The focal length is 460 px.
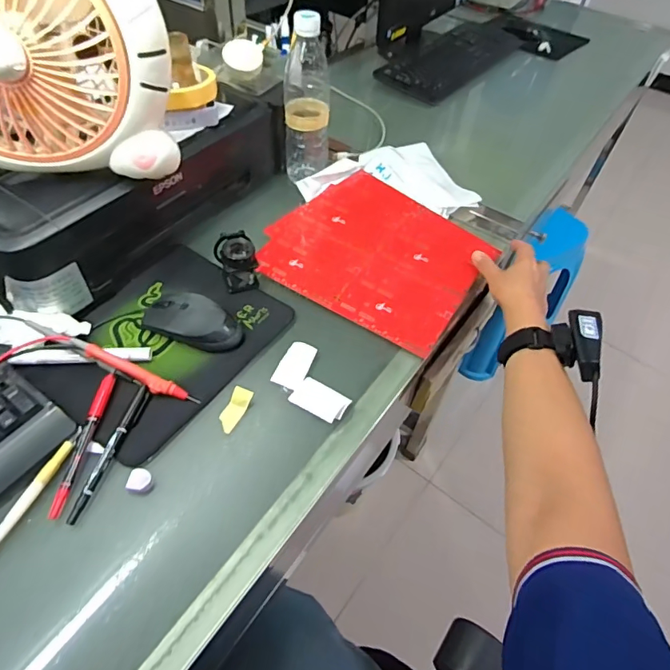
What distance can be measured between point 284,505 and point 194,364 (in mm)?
181

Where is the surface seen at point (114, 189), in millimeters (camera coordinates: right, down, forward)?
(-235, -155, 491)

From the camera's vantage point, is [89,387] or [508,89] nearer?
[89,387]

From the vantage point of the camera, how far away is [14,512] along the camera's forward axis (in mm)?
387

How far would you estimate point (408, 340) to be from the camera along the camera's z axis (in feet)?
1.764

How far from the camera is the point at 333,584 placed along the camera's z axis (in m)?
0.986

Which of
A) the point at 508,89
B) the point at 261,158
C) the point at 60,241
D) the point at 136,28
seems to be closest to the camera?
the point at 136,28

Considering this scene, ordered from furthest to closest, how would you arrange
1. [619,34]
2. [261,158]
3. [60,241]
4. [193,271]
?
[619,34], [261,158], [193,271], [60,241]

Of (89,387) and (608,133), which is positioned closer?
(89,387)

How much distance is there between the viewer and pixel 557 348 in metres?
0.448

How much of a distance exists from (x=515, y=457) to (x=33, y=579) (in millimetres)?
412

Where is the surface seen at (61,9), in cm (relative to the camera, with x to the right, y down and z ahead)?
(-22.4, -26.7, 37.8)

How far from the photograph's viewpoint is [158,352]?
1.664 feet

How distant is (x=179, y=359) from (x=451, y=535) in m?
0.782

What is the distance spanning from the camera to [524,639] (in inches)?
10.99

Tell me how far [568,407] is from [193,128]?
51.5 cm

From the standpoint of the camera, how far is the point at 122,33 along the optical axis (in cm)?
39.4

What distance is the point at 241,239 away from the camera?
1.795 feet

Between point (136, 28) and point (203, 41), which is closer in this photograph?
point (136, 28)

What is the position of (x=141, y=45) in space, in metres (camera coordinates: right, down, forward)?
(-0.171, -0.255, 0.408)

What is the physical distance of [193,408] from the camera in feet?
1.533

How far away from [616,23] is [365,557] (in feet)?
5.863

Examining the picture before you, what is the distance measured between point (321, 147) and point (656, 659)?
0.646 meters
